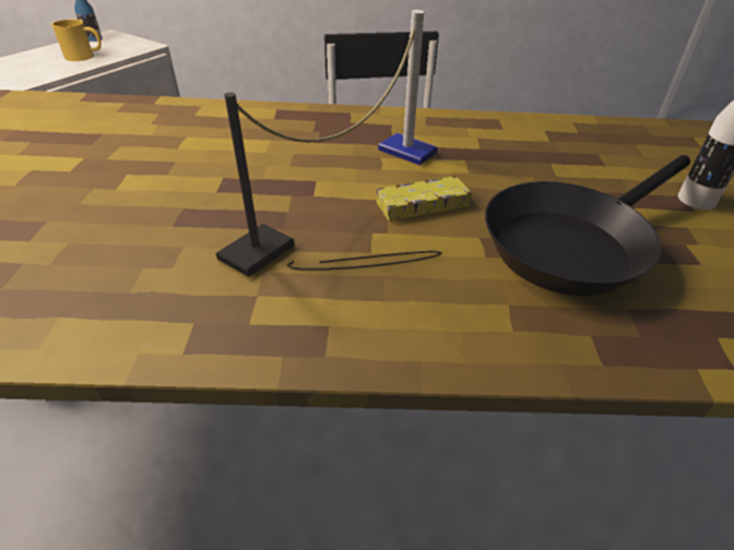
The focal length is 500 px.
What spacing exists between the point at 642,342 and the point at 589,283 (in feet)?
0.306

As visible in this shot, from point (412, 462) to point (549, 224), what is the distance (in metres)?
0.950

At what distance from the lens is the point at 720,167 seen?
0.753 meters

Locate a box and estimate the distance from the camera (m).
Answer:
[423,198], 0.764 m

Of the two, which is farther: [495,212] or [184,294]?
[495,212]

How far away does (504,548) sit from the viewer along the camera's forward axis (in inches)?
50.14

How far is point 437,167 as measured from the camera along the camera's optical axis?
89.0 centimetres

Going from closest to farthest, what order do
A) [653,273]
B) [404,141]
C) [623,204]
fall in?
[653,273] → [623,204] → [404,141]

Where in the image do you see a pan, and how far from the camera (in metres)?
(576, 234), 0.737 metres

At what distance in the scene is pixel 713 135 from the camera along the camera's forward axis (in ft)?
2.439

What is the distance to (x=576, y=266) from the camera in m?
0.679

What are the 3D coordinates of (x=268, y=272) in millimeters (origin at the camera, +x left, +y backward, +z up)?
(131, -668, 4)

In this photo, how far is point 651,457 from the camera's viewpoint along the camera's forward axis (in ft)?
4.796

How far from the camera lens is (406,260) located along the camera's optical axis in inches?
27.04

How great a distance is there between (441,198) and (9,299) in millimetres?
587

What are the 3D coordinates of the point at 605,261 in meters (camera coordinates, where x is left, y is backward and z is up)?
(-0.339, -0.689, 0.020)

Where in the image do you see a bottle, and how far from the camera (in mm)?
(729, 140), 726 mm

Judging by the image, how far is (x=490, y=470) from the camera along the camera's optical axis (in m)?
1.432

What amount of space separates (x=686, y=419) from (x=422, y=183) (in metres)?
1.364
